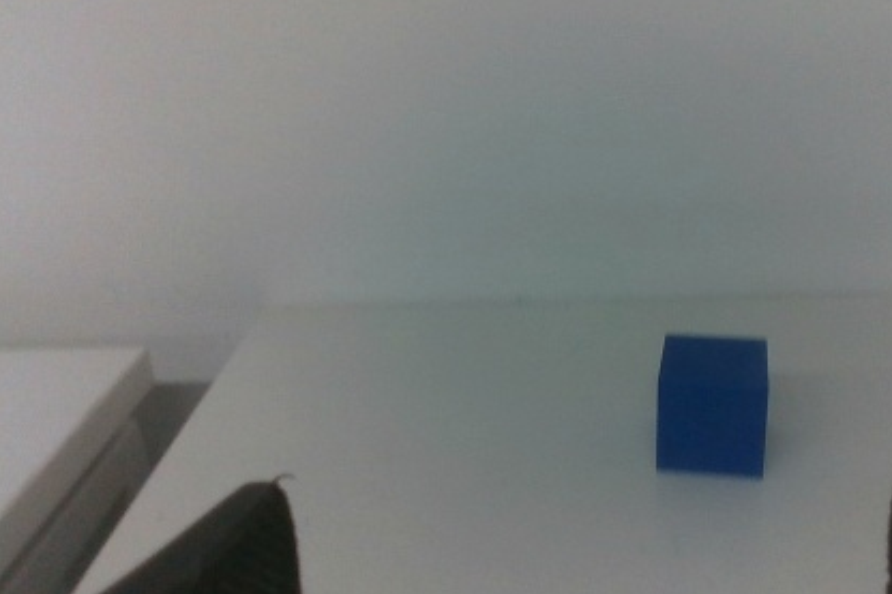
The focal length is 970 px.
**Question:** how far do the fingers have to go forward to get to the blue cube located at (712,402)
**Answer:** About 29.7 cm

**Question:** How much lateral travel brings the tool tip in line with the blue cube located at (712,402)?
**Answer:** Right 6.6 cm

